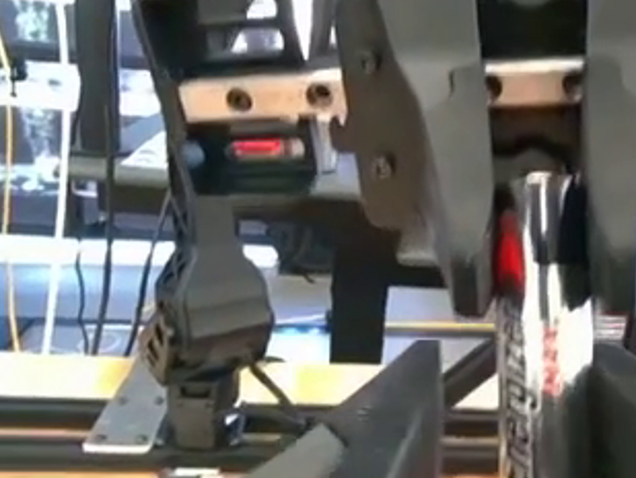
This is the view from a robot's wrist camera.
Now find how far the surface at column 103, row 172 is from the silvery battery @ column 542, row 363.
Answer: 33.0 in
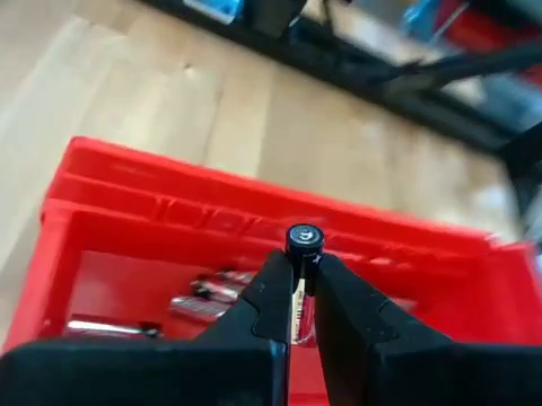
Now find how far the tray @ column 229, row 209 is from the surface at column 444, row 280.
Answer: 7.4 in
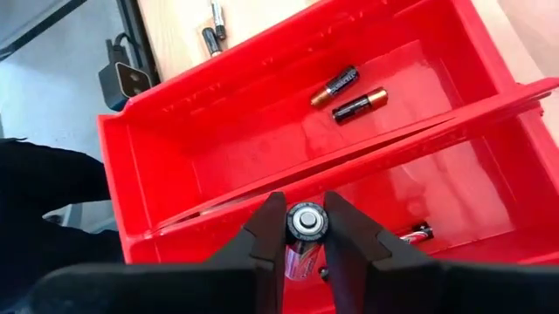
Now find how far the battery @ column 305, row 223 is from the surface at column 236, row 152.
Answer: 8.5 in
